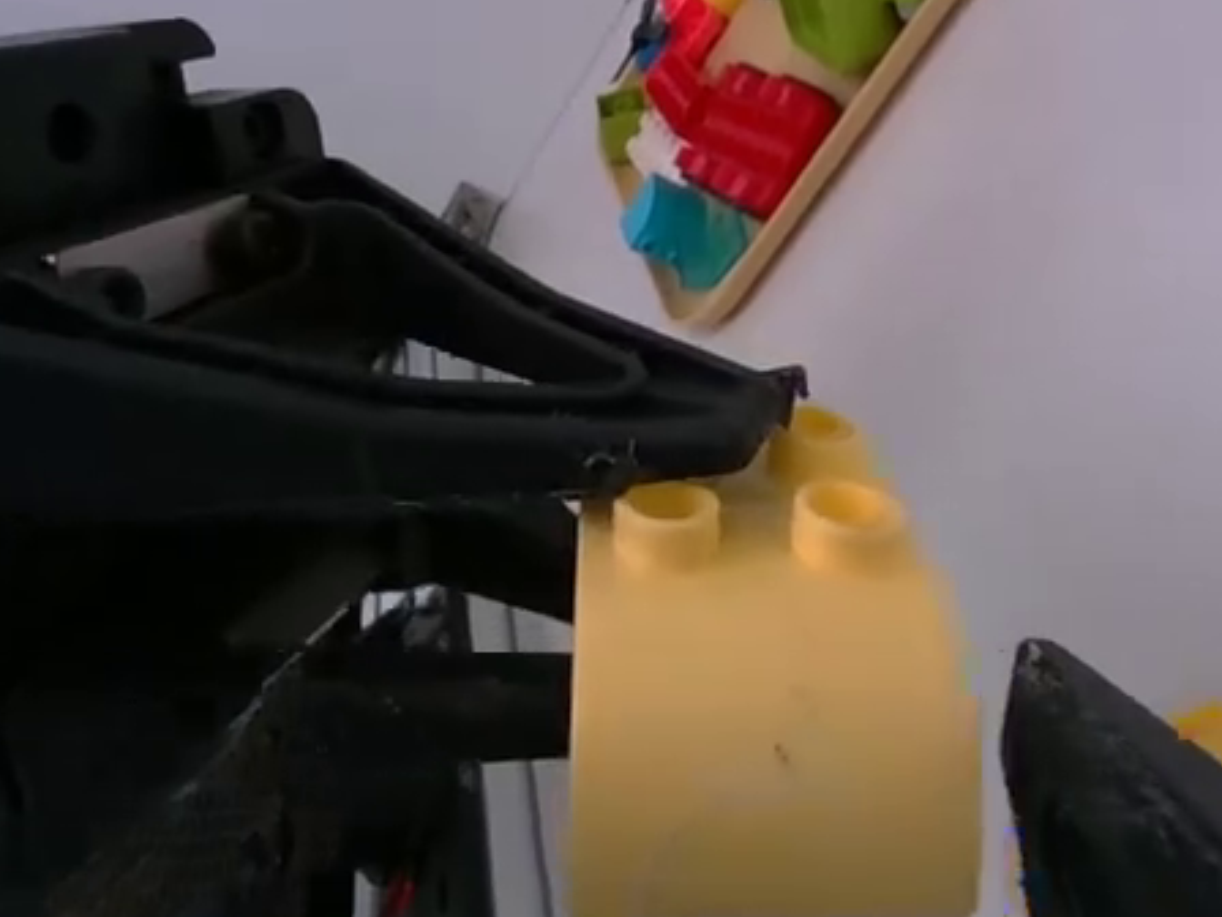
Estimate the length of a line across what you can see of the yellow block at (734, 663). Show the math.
True size ≈ 3.1 cm
Endpoints: (574, 663), (966, 663)
Apparent size = 966 - 574 = 392 px
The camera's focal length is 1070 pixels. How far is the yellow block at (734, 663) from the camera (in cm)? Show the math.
Depth = focal length * true size / apparent size = 1070 * 3.1 / 392 = 8.5 cm
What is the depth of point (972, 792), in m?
0.082
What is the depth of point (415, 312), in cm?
13.7
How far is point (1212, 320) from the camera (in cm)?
27.1
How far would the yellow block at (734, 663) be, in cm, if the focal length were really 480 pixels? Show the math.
Depth = focal length * true size / apparent size = 480 * 3.1 / 392 = 3.8 cm
